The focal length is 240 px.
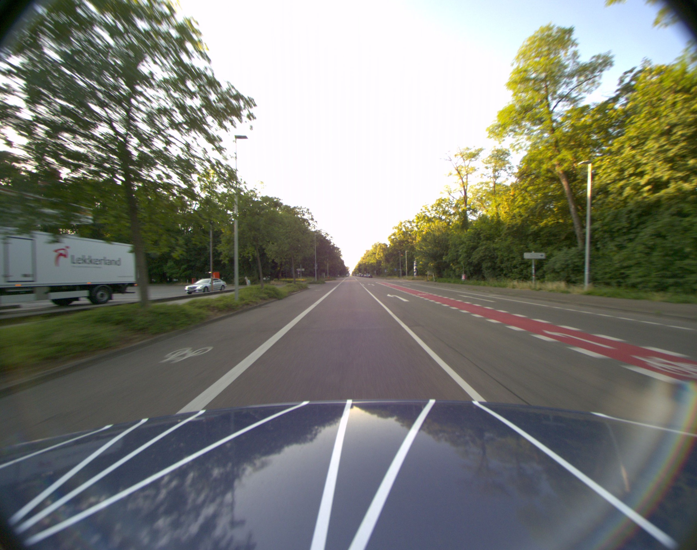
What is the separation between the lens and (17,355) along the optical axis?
14.1ft

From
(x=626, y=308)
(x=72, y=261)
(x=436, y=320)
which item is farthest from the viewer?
(x=72, y=261)

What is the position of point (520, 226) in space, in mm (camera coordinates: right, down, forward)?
(18746, -5614, 26956)

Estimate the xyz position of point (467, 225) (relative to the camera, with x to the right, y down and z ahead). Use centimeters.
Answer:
(1849, -820, 3849)

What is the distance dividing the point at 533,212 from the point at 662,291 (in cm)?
1272

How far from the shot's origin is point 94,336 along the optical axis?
17.5ft

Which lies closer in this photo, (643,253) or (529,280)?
(643,253)

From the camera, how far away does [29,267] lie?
10983 millimetres

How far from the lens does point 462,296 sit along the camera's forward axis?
1715 centimetres

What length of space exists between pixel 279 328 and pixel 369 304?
600 centimetres

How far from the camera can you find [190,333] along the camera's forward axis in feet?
24.5

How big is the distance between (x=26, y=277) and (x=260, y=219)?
10313 mm

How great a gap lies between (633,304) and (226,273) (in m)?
48.8

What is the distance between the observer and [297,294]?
2162cm

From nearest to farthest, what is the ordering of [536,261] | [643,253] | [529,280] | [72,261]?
[72,261] → [643,253] → [536,261] → [529,280]

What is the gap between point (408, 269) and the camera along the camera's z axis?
244 ft

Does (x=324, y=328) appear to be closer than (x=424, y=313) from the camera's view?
Yes

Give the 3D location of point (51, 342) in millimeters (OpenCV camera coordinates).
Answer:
(-5825, 1260, 4773)

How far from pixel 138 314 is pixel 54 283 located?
997 centimetres

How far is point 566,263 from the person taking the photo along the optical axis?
18.1 metres

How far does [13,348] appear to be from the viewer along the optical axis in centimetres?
435

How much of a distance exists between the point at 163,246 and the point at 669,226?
83.2 ft

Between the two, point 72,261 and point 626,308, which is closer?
point 626,308
